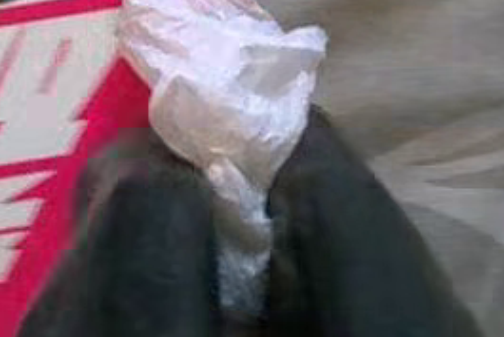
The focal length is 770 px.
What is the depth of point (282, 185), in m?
0.083
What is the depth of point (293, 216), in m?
0.077
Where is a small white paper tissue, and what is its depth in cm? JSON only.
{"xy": [232, 77], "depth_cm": 9.4}
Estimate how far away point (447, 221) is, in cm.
9.9
